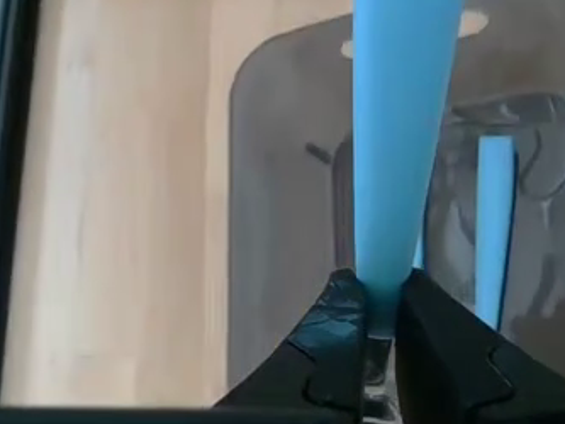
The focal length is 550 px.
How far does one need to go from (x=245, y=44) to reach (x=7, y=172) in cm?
19.3

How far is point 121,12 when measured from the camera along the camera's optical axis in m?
0.382

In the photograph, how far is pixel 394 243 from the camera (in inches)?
3.44

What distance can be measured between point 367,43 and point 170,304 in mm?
266

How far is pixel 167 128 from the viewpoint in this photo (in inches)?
13.38

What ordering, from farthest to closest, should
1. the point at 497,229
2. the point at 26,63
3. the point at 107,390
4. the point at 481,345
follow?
the point at 26,63 > the point at 107,390 > the point at 497,229 > the point at 481,345

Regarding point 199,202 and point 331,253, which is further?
point 199,202

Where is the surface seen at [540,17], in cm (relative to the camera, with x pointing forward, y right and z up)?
(19.2, 9.3, 7.0)

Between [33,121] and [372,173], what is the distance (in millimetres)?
380

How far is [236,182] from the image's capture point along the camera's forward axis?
30.5 centimetres

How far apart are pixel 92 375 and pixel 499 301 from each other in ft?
0.767

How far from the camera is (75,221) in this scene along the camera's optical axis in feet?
1.184

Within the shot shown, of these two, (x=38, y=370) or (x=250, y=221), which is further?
(x=38, y=370)

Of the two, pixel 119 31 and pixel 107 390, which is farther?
pixel 119 31

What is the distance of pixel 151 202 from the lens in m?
0.334

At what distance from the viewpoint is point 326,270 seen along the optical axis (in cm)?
25.9

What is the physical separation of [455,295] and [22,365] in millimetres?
273

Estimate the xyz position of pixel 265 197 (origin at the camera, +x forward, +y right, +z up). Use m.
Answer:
(0.286, -0.008, 0.007)

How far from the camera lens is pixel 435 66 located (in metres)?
0.066

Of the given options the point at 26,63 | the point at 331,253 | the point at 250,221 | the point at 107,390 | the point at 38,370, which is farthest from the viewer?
the point at 26,63

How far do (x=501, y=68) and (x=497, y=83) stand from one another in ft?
0.037

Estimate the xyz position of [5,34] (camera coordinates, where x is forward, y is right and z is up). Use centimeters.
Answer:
(41.3, -20.1, 13.0)

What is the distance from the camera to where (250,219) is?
11.59 inches
